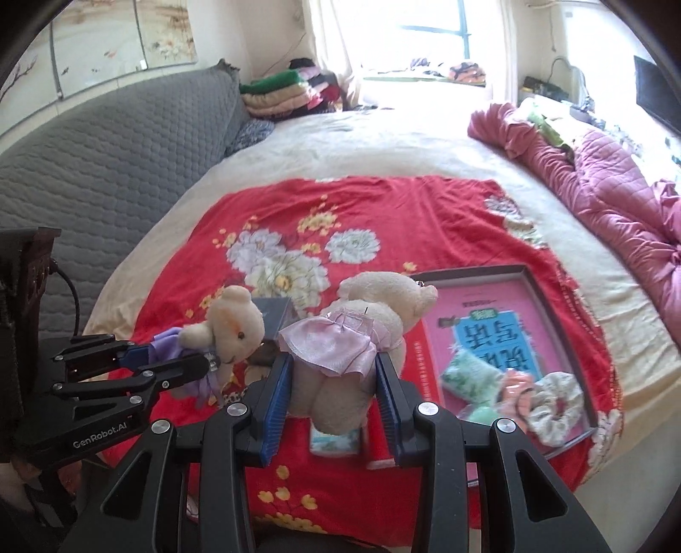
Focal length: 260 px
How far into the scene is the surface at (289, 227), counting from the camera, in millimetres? Around 586 mm
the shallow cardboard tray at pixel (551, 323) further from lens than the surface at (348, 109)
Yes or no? No
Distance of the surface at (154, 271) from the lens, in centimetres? Around 55.4 cm
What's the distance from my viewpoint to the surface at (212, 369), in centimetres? Around 16.5 cm
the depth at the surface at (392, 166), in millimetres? Around 761 mm
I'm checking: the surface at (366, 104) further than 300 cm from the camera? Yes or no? No
